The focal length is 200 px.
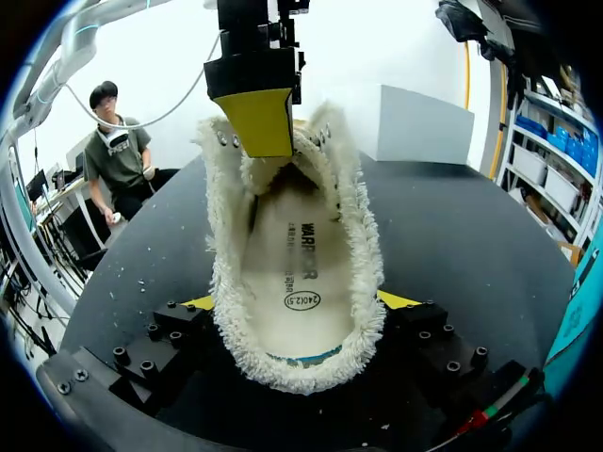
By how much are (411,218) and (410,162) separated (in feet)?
0.69

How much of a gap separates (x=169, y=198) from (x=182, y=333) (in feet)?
0.81

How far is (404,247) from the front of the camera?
0.15 m

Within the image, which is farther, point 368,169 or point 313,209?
point 368,169

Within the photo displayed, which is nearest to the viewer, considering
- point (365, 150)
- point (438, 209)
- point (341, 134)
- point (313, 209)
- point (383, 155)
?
point (341, 134)

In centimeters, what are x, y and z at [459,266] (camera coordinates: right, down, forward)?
(13.0, 3.6, 12.7)

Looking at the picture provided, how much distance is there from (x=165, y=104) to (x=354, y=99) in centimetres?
136.7

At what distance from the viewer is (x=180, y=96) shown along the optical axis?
96.2 cm

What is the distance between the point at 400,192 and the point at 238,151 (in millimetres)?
199

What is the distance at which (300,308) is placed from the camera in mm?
90

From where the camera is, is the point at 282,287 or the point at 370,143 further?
the point at 370,143

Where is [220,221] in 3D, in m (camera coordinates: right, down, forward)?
(-0.036, -0.001, 0.083)

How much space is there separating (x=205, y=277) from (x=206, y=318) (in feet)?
0.20

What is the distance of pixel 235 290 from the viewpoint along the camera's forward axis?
7.3 cm

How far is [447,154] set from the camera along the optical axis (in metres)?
0.34

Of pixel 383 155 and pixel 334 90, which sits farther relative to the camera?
pixel 334 90

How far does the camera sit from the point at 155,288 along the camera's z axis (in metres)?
0.12

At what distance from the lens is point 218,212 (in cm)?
8.3

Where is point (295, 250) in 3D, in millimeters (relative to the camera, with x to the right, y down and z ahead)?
(-5, 16, 117)

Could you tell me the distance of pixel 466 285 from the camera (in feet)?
0.36

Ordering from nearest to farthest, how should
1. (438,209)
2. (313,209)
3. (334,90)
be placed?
(313,209)
(438,209)
(334,90)

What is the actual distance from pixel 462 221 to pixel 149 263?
12.84 inches

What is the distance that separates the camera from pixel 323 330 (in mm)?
79
